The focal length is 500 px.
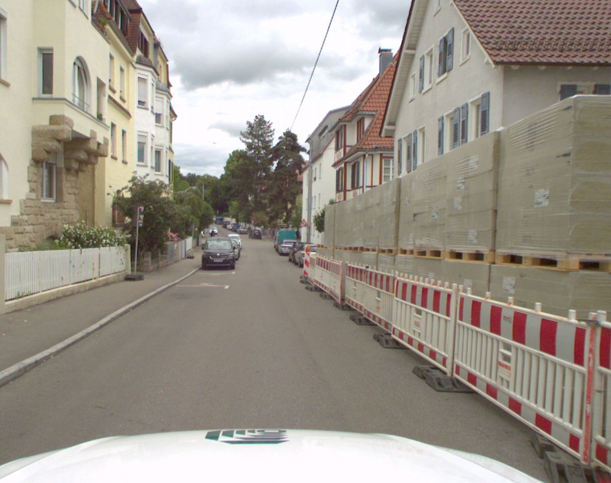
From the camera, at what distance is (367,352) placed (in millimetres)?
7049

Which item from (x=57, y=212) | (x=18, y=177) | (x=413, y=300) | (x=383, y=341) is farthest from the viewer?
(x=57, y=212)

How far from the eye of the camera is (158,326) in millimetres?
8768

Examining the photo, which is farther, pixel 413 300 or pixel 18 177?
pixel 18 177

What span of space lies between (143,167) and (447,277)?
953 inches

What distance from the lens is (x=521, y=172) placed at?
486 cm

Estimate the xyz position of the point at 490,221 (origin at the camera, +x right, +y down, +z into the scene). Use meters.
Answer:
(1.85, -0.20, 5.42)

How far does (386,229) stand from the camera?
954 centimetres

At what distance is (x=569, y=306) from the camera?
13.8ft

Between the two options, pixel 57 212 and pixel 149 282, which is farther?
pixel 149 282

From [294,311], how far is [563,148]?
7.64m

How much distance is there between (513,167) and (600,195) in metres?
0.92

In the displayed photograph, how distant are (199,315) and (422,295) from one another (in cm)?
532

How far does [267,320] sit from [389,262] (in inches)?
101

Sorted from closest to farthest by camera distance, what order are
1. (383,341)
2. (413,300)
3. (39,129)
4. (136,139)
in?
(413,300) → (383,341) → (39,129) → (136,139)

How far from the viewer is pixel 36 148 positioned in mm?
13940

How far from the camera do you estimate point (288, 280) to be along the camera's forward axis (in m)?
19.6

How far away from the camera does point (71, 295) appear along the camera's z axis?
1217 centimetres

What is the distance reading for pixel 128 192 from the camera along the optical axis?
72.6ft

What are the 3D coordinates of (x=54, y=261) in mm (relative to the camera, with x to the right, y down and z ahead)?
(-6125, 492, 11322)

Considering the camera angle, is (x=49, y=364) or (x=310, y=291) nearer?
(x=49, y=364)

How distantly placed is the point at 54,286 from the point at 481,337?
32.8ft

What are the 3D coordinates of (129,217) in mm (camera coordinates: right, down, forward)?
(-8264, -1100, 22019)
